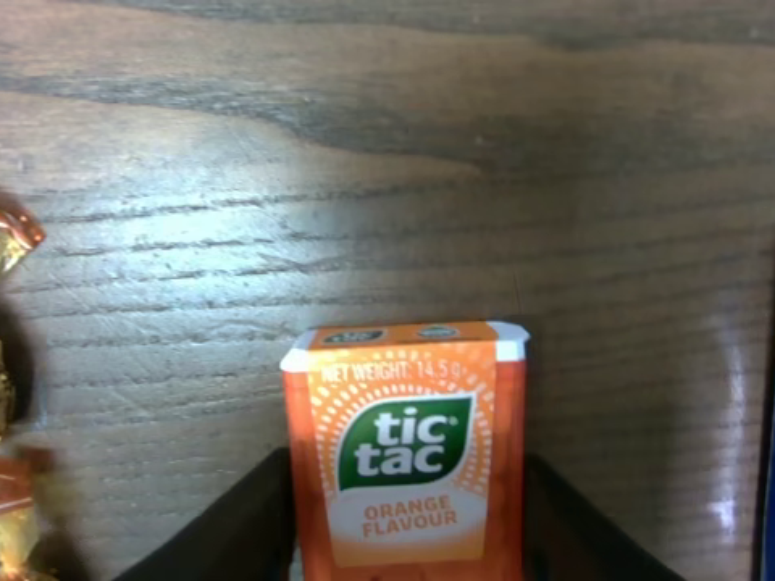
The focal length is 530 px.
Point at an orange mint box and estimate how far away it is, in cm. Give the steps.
Location: (406, 389)
Edges: (293, 451), (522, 451)
Size in pixels = 522 - 293 = 229 px
Physical size ≈ 3.6 cm
Depth = focal length * physical size / size in pixels = 530 * 3.6 / 229 = 8.3 cm
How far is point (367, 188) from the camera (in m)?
0.093
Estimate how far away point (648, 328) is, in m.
0.099
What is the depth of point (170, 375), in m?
0.095
